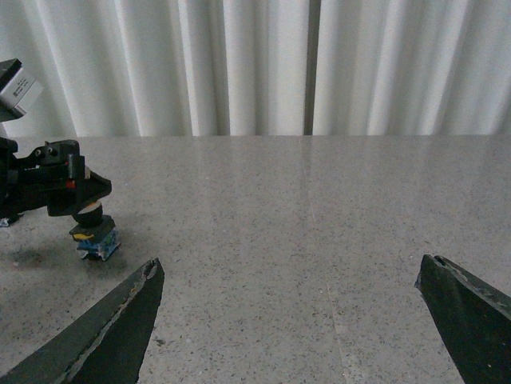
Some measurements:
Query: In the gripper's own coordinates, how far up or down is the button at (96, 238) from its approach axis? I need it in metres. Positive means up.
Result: -0.133
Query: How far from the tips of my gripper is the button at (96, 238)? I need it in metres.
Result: 0.286
